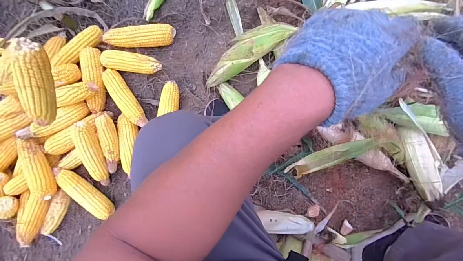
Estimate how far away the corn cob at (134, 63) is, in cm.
71.4
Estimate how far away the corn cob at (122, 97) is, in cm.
70.0
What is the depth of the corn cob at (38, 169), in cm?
68.8
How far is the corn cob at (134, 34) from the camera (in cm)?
71.2
